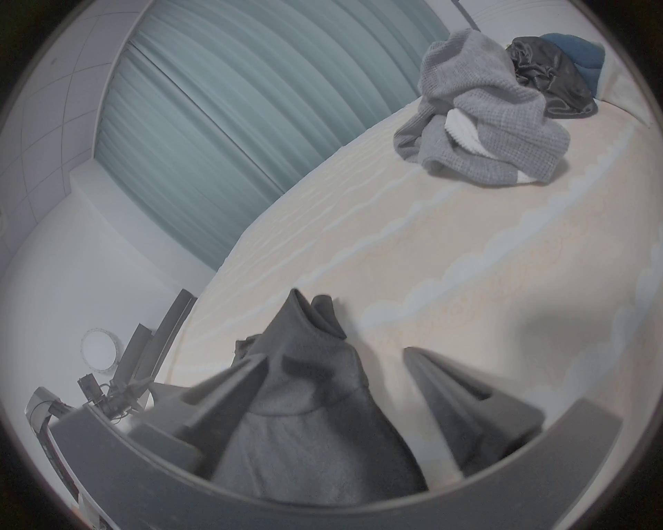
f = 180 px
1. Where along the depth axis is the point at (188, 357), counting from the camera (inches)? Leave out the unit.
13.5
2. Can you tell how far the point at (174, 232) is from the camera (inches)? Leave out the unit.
68.4
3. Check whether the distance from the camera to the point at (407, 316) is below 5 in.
Yep
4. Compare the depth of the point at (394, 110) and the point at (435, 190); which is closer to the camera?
point at (435, 190)
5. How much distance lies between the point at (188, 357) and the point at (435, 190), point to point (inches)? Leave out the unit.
22.9
